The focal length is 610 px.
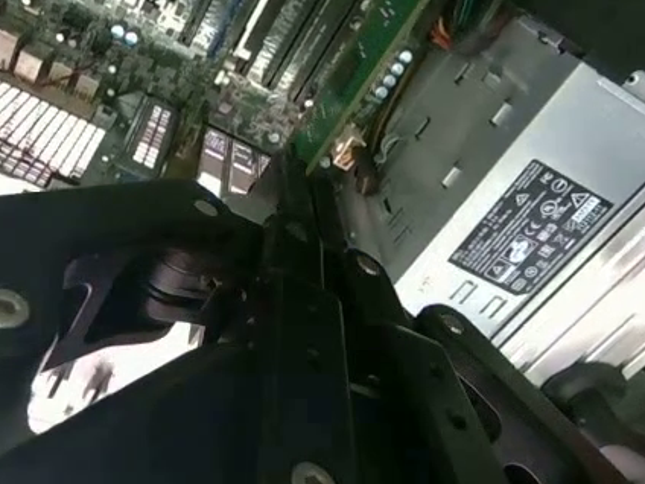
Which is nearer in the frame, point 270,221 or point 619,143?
point 270,221

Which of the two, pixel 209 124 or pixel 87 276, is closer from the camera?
pixel 87 276

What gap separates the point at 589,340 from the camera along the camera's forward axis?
22.80 inches

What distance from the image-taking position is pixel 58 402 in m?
0.567

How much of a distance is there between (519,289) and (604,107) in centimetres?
9.9

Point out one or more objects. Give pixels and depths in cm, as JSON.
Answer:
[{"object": "grey metal power supply box", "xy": [533, 221], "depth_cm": 29.9}]

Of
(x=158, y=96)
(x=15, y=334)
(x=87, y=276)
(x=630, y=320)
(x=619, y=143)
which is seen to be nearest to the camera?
(x=15, y=334)

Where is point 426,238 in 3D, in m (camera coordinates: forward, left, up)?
(0.307, -0.051, 0.002)

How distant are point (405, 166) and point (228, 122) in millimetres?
129

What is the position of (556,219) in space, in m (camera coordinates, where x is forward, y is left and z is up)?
(0.300, -0.110, 0.011)

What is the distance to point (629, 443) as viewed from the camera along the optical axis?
0.553 m

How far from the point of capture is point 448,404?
0.298ft

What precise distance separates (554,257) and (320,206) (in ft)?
0.654

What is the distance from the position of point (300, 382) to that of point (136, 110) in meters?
0.357

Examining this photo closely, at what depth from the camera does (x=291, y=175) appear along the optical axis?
0.155m

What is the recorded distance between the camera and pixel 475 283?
0.318 metres

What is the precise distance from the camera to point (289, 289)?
0.098 m

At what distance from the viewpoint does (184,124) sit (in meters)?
0.378
